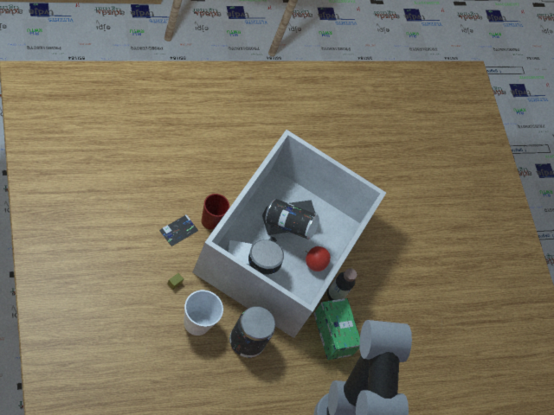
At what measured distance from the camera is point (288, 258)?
8.952ft

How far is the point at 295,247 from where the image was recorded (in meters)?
2.748

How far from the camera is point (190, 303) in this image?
2.544m

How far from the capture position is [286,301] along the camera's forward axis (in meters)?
2.512

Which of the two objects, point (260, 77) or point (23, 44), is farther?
point (23, 44)

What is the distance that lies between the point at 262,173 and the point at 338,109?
0.420 meters

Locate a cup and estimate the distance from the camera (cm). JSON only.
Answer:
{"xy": [214, 210], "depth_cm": 271.8}

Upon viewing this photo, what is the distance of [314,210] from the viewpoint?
108.34 inches

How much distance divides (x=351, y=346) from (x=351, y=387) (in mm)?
215

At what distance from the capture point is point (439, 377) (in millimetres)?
2676

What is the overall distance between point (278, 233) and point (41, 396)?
2.393ft

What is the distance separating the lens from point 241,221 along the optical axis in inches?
108.08

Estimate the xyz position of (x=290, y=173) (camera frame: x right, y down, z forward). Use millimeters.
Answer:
(36, -91, 2823)

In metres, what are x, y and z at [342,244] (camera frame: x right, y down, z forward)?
(0.171, 0.096, 2.787)

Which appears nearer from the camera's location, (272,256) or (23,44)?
(272,256)

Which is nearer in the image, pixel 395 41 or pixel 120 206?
pixel 120 206

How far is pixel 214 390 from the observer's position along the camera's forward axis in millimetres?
2515

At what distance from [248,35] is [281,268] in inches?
55.51
